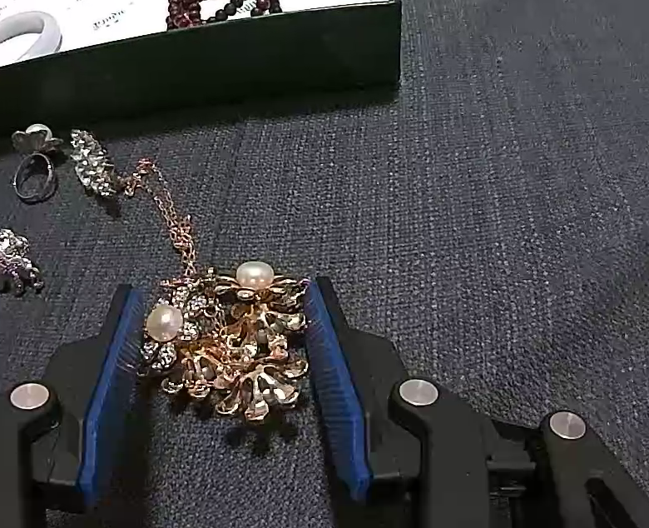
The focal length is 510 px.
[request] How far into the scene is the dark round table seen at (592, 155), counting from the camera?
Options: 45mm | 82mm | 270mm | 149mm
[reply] 149mm
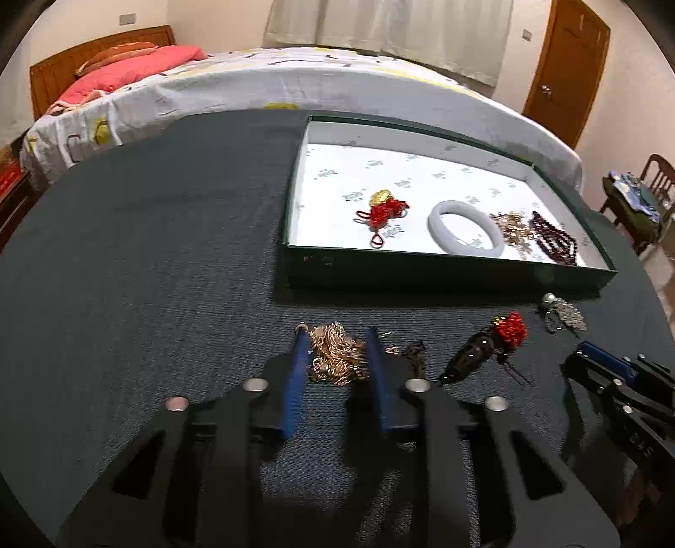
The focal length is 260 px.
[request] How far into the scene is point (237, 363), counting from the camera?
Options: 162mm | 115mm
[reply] 115mm
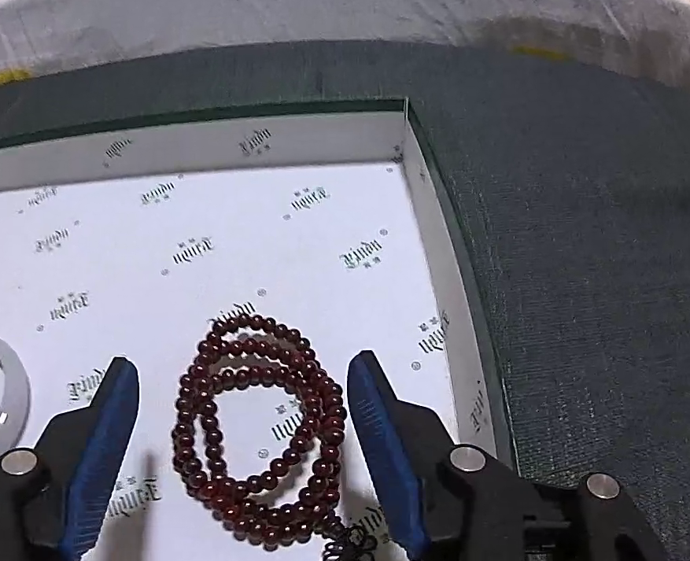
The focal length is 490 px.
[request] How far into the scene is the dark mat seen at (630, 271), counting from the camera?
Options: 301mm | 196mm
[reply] 196mm
